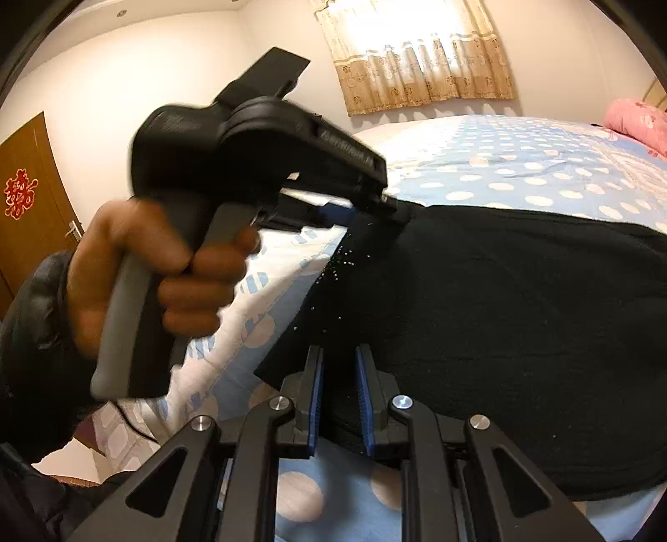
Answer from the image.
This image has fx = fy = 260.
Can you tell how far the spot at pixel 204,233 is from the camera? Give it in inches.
The spot at pixel 204,233 sits about 4.0 inches away.

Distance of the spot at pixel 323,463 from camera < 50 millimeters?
nope

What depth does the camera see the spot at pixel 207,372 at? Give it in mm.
Roughly 164 millimeters from the viewpoint.

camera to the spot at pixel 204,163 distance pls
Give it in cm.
Approximately 8.1 centimeters.

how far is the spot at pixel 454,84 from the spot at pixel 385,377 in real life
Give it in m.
Straight line: 2.274 meters.

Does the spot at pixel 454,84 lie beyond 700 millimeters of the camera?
yep

